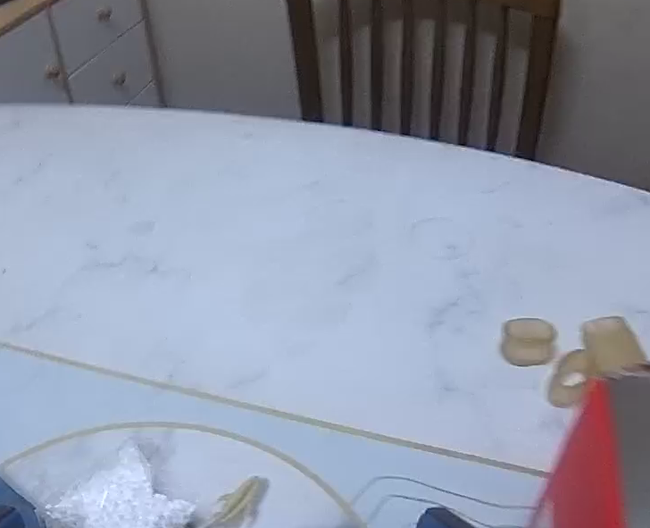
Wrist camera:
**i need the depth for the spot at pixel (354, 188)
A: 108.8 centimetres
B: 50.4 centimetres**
B

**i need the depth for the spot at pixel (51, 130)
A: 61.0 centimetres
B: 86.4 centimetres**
A

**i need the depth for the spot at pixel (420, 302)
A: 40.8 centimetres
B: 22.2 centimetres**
A

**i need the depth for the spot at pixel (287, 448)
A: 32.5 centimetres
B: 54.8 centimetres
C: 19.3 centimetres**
A

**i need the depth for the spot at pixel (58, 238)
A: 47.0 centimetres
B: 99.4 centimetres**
A

